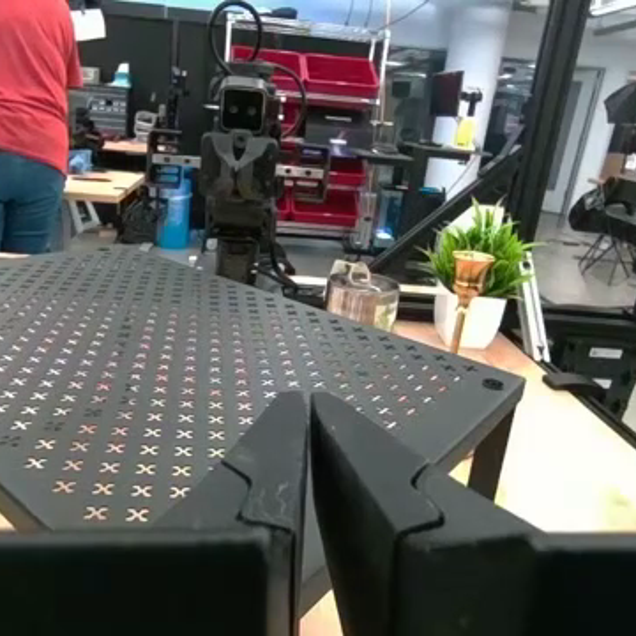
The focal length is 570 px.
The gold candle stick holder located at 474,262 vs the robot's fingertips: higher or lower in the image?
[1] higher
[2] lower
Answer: [1]
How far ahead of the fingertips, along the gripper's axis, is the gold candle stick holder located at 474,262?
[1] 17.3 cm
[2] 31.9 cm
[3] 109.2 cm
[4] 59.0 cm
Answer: [2]
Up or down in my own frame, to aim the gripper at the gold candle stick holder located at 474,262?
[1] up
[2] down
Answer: [2]
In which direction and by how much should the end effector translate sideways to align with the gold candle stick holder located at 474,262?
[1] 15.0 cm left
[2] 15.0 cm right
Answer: [2]
